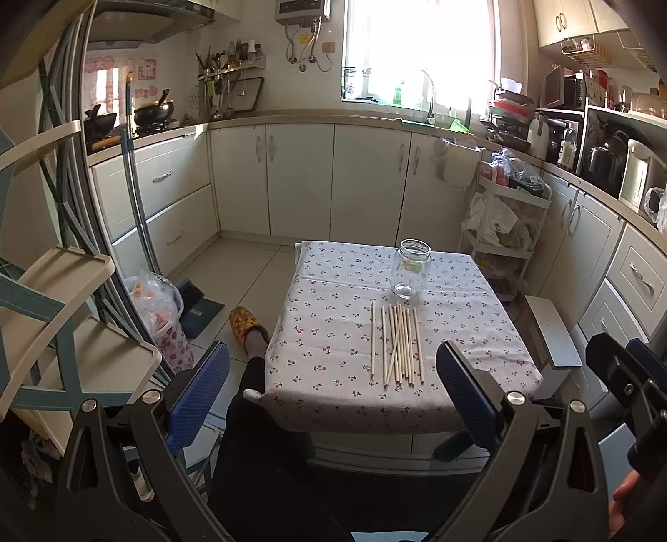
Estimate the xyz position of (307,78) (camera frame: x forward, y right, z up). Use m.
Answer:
(1.395, -0.164, 1.320)

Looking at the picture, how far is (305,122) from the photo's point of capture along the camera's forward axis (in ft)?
3.679

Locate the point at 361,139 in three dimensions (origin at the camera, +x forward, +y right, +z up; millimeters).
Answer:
(1123, 142, 640)

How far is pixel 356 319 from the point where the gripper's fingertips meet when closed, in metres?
0.383

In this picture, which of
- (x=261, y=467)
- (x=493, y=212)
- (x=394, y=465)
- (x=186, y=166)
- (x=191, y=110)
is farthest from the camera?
(x=191, y=110)

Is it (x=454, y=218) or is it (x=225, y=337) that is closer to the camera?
(x=225, y=337)

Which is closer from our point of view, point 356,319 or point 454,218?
point 356,319

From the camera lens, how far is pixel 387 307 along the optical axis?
538 millimetres

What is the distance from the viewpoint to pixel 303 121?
1.121m

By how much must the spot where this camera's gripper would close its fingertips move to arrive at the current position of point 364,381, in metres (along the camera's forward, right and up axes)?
(0.250, 0.052, -0.140)

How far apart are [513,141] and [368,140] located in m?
0.771

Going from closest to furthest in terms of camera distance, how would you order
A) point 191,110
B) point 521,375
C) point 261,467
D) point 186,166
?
point 261,467 → point 521,375 → point 186,166 → point 191,110

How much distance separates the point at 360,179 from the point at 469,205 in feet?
1.865

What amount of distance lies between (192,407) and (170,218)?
132.2 cm

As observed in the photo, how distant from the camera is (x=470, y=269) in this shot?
2.197 feet

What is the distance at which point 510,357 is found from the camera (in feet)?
1.318

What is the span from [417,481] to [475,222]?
104.1cm

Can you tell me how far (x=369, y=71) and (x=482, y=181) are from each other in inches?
45.06

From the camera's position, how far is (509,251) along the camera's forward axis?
99.4 centimetres

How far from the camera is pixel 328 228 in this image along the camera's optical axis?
143.5cm

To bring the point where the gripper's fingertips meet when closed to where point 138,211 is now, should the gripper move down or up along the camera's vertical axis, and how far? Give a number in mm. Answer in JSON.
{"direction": "up", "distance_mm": 230}

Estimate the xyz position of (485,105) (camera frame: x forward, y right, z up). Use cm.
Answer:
(129.8, 109.3, 118.1)

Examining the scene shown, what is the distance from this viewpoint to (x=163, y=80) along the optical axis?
44.69 inches

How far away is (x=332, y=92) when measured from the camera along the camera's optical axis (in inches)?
56.45

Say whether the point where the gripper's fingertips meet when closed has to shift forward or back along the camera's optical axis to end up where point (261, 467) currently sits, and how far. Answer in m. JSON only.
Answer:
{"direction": "forward", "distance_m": 0.156}

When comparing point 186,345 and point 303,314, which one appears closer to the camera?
point 303,314

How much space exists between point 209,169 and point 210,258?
54.1 centimetres
